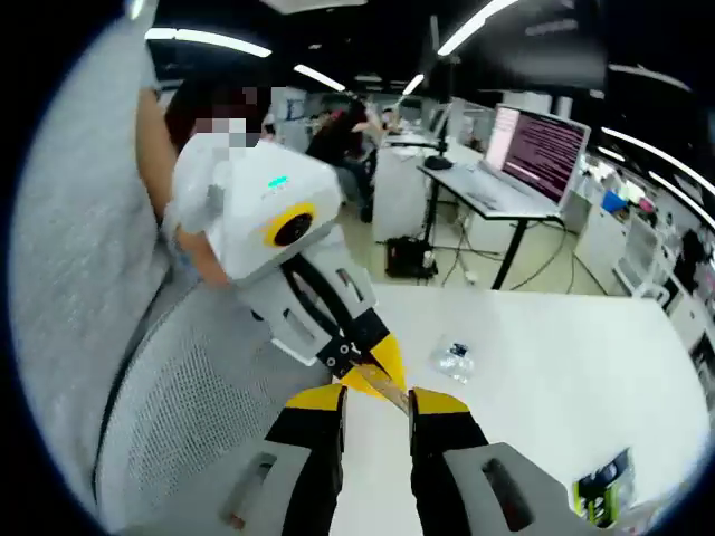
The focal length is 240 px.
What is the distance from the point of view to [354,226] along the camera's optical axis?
2109mm

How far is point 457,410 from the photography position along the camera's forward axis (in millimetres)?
83

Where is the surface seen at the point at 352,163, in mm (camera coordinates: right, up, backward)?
(-184, 1047, -1947)

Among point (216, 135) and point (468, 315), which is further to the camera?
point (468, 315)

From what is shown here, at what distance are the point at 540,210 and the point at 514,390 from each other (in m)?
0.403

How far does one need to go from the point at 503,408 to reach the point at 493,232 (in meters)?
1.801

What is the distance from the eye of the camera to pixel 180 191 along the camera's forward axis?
0.238 ft

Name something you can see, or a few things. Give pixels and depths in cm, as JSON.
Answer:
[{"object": "sachet", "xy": [388, 388], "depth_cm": 14.0}]

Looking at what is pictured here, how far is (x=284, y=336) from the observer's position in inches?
5.39

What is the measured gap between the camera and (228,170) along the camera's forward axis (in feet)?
0.271

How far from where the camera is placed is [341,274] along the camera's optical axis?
158mm

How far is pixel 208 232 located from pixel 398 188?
161.5 centimetres

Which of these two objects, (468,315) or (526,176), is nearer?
(468,315)

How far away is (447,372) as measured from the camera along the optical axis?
0.271m

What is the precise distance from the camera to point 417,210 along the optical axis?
5.491 ft

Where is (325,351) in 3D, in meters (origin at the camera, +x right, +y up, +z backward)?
(-0.030, -0.045, -0.143)

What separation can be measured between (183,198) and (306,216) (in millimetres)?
60

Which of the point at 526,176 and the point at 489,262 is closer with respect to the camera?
the point at 526,176
